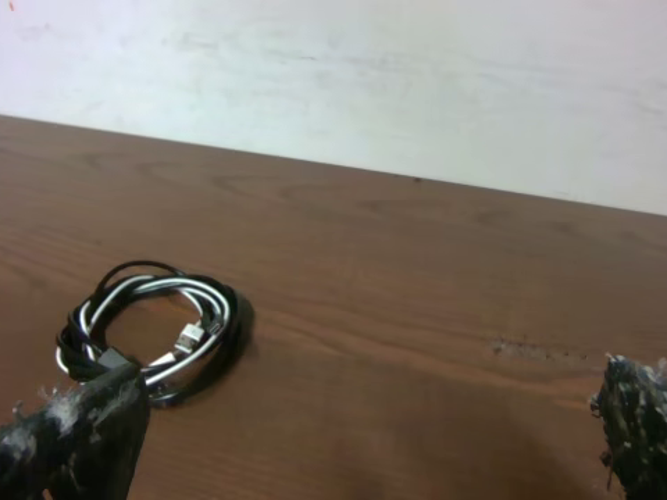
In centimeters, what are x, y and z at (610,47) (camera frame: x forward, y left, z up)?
(46.5, -30.1, 22.0)

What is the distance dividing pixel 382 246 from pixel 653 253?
29.2cm

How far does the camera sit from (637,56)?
0.462 m

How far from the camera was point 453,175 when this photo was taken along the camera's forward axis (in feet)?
1.928

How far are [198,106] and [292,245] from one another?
1.041 feet

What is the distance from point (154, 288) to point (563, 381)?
1.055 feet

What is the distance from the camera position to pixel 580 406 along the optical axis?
29.4 centimetres

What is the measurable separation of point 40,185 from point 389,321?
458 mm

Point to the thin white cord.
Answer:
[168,288]

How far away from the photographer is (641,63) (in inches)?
18.28

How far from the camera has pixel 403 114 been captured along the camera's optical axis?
56.7 centimetres

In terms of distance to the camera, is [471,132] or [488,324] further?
[471,132]

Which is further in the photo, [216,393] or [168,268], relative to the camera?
[168,268]

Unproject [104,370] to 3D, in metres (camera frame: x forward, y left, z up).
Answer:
(0.301, 0.147, -0.078)

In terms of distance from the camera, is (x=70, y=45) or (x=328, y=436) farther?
(x=70, y=45)

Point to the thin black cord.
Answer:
(242, 317)

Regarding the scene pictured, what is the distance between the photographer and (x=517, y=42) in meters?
0.489

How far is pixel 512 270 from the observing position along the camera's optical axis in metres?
0.427

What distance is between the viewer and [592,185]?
54.1cm
